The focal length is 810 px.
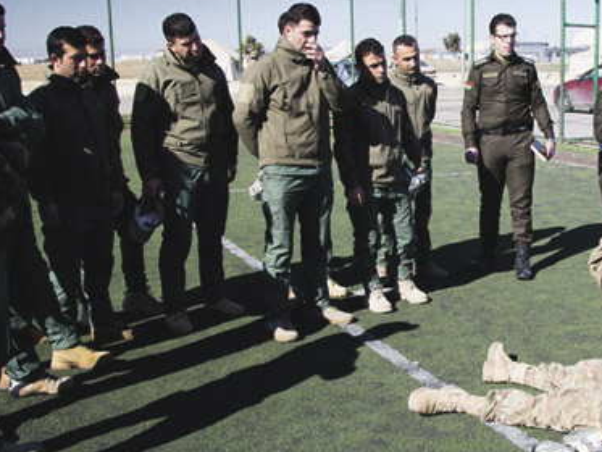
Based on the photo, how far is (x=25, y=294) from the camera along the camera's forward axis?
197 inches

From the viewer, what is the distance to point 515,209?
701cm

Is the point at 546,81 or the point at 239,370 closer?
the point at 239,370

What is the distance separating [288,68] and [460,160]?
1011 centimetres

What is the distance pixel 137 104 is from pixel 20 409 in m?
2.19

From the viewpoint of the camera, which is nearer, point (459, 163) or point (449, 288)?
point (449, 288)

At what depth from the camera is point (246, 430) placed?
169 inches

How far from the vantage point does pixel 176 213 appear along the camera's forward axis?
20.0 feet

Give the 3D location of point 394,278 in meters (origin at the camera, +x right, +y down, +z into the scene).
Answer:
(0.79, 0.44, 6.80)

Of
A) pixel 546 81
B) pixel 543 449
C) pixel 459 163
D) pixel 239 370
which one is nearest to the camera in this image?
pixel 543 449

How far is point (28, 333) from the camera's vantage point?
5.02 metres

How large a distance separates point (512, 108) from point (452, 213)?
3.28 meters

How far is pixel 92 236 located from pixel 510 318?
298 centimetres

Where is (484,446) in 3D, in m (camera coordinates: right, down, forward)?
(0.90, 1.09, 3.88)

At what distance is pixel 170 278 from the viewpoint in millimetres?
6129

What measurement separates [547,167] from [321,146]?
874 cm

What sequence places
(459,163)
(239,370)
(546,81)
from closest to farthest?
(239,370) < (459,163) < (546,81)

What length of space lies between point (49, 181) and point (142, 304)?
58.0 inches

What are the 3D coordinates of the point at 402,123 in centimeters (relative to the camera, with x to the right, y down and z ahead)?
(82, -83, 657)

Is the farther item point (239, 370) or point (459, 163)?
point (459, 163)

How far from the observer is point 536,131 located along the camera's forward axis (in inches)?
662

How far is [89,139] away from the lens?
17.9ft

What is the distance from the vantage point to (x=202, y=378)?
200 inches
